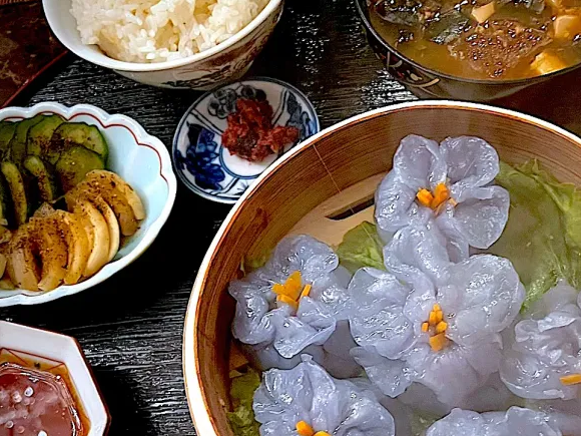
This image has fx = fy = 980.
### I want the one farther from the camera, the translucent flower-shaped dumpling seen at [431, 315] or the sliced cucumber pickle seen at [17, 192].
the sliced cucumber pickle

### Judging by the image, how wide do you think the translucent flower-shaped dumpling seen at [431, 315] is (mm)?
70 mm

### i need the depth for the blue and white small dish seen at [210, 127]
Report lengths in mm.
466 mm

